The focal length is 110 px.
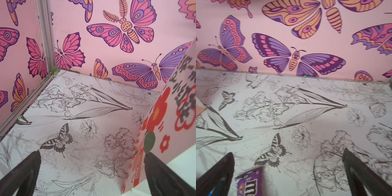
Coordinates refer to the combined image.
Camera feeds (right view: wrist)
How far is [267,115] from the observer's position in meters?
0.356

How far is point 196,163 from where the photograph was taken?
0.268 meters

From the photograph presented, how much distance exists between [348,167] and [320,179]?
0.193 metres

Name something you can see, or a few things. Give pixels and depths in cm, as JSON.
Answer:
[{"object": "purple wrapper", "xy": [249, 183], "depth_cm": 22.1}]

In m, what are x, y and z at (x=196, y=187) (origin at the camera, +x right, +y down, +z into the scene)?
(-0.054, 0.046, 0.059)

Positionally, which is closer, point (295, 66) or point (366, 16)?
point (366, 16)

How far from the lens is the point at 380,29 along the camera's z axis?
1.166ft

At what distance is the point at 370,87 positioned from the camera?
0.426 metres

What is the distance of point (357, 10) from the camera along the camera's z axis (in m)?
0.331

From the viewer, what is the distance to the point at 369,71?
0.451m

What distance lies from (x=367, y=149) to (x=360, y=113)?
4.03 inches

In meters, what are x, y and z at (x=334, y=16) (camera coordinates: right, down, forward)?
(0.125, -0.239, 0.348)

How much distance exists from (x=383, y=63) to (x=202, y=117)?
0.663 metres

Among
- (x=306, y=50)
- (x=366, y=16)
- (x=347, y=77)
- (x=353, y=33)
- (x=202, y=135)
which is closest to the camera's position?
(x=202, y=135)

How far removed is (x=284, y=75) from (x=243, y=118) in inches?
9.36

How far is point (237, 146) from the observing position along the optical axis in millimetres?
295

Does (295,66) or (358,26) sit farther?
(295,66)

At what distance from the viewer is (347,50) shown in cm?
41.1
